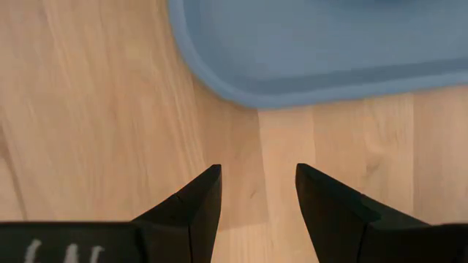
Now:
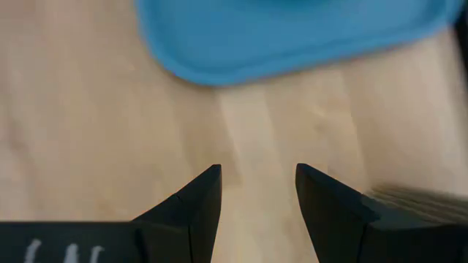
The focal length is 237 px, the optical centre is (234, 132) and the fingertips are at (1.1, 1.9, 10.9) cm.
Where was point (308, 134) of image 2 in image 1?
[357, 174]
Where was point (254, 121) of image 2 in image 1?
[296, 153]
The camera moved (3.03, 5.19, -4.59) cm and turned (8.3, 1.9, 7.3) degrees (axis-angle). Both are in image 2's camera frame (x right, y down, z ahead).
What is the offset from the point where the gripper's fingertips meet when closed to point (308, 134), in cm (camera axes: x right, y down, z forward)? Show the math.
Same point in image 1: (357, 174)
Lens distortion: small
Without the rotation = (357, 174) rotated by (-8.3, -1.9, -7.3) degrees = (357, 193)
Disparity in y = 193 − 134 = 59 px
Pixels from centre = 193 − 132 = 61 px
Depth = (focal length × move down − pixels from centre × move ahead) / disparity = (237 × 5.19 − 61 × (-4.59)) / 59 = (1230.03 − (-279.99)) / 59 = 1510.02 / 59 = 25.6 cm
Right of the camera = (x − centre x) × depth / focal length = (308 − 234) × 25.6 / 237 = 8.0 cm
Down from the camera = (y − centre y) × depth / focal length = (134 − 132) × 25.6 / 237 = 0.2 cm
From the fingertips = (right, down, depth) − fingertips = (8.0, 0.2, 25.6) − (1.1, 1.9, 10.9) = (6.9, -1.7, 14.7) cm
Between the fingers? no
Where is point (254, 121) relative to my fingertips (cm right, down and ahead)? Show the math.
Same point in image 1: (296, 153)
Lens distortion: small
Without the rotation = (296, 153) rotated by (-8.3, -1.9, -7.3) degrees = (293, 180)
Disparity in y = 180 − 121 = 59 px
Pixels from centre = 180 − 132 = 48 px
Depth = (focal length × move down − pixels from centre × move ahead) / disparity = (237 × 5.19 − 48 × (-4.59)) / 59 = (1230.03 − (-220.32)) / 59 = 1450.35 / 59 = 24.6 cm
Right of the camera = (x − centre x) × depth / focal length = (254 − 234) × 24.6 / 237 = 2.1 cm
Down from the camera = (y − centre y) × depth / focal length = (121 − 132) × 24.6 / 237 = -1.1 cm
From the fingertips = (right, down, depth) − fingertips = (2.1, -1.1, 24.6) − (1.1, 1.9, 10.9) = (1.0, -3.0, 13.7) cm
Between the fingers? no
